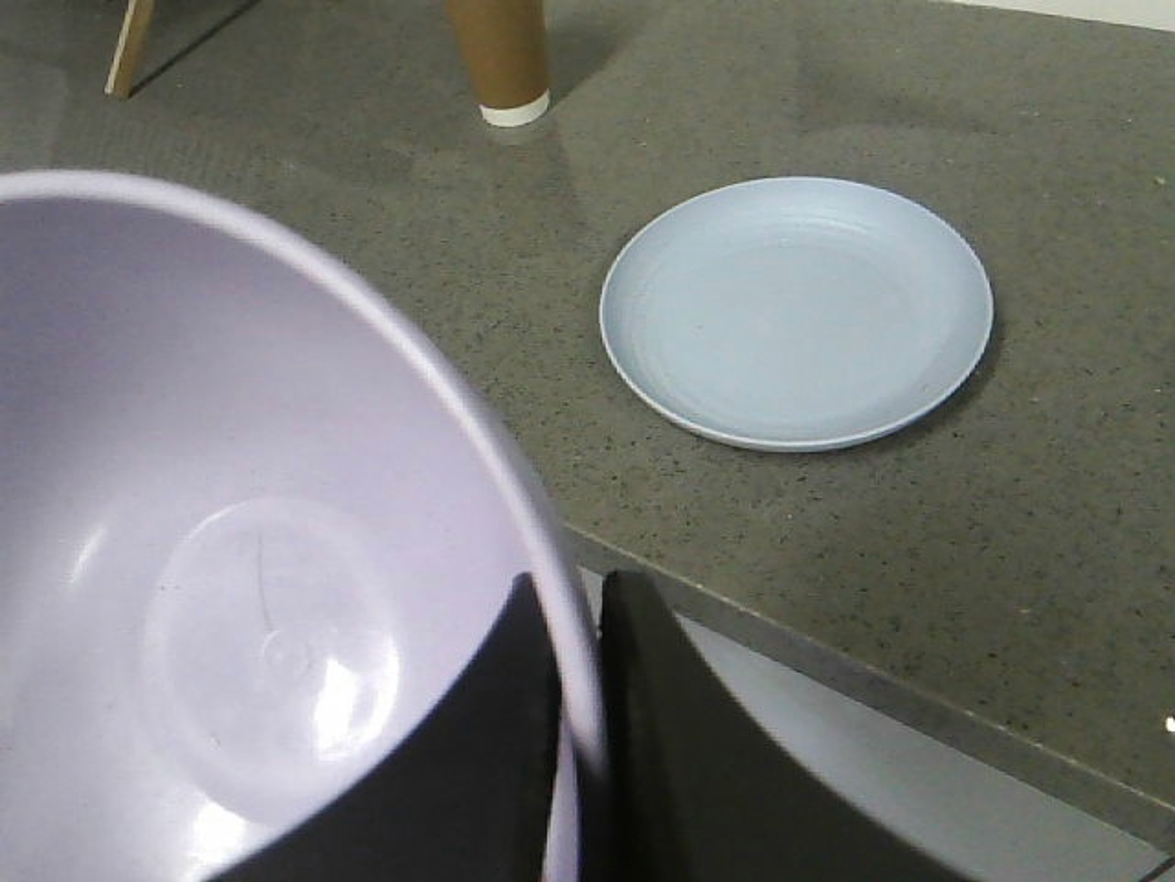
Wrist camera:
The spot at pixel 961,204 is 0.0 cm above the counter.
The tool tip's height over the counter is 28.8 cm.
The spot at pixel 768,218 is 1.5 cm above the counter.
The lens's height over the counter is 39.8 cm.
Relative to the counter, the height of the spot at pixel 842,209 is 2.0 cm.
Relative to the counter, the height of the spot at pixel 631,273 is 2.2 cm.
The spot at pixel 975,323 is 2.5 cm above the counter.
